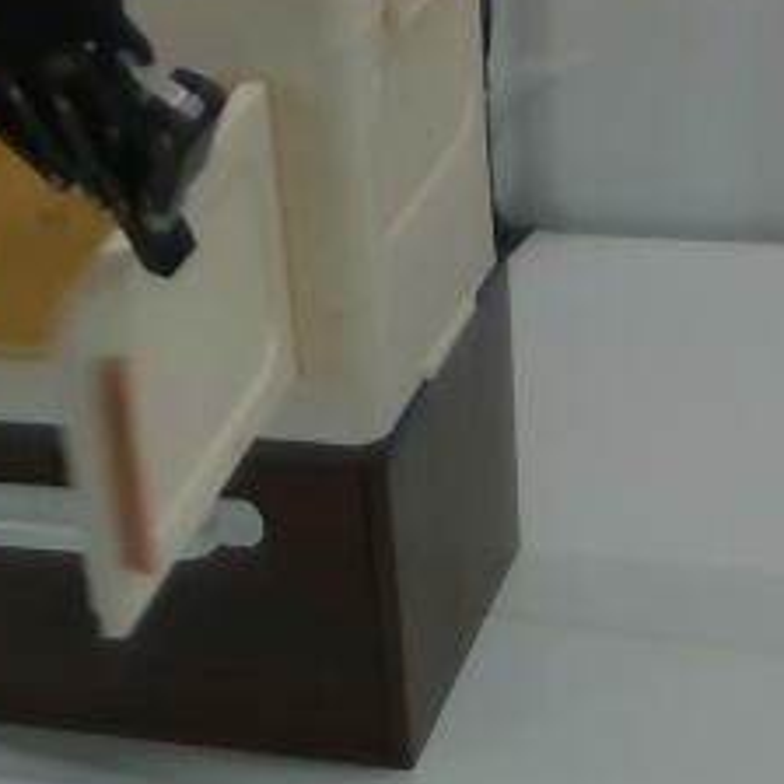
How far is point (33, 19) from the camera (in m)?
0.73
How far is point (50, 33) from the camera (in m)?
0.74
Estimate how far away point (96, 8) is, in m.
0.74
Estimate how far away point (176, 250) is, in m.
0.84
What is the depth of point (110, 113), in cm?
77.6
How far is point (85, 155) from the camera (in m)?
0.80
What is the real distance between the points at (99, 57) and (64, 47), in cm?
1.5
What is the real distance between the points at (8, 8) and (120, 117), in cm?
6.6
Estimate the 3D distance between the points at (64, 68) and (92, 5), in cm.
3.4
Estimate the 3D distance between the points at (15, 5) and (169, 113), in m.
0.07
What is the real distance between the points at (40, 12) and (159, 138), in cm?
6.4
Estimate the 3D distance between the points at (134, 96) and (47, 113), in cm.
4.6
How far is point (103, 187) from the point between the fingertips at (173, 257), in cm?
5.0
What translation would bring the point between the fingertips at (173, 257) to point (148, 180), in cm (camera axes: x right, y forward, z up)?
-0.9, -6.5, 1.6
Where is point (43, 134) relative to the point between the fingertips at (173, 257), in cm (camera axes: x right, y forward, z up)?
-4.9, -5.6, 3.5
